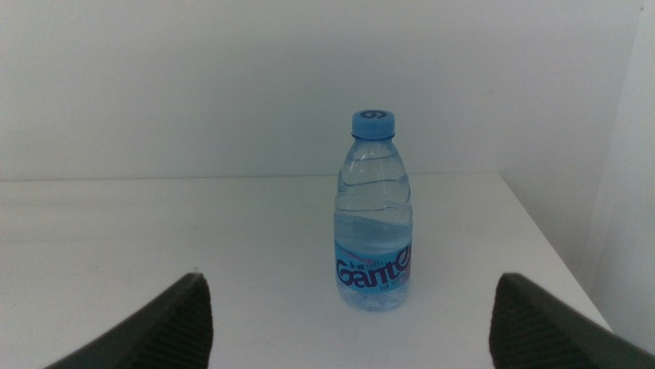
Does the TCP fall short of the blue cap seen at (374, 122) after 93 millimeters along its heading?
yep
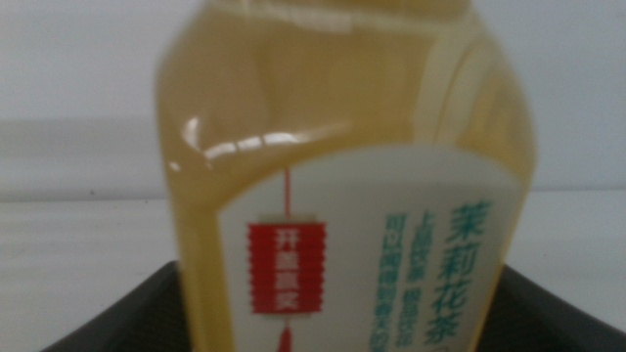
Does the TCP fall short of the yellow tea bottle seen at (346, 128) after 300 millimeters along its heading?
nope
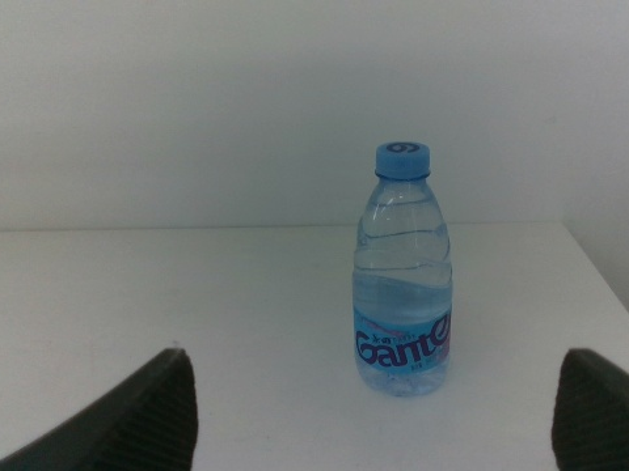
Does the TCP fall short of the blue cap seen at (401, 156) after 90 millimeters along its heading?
yep
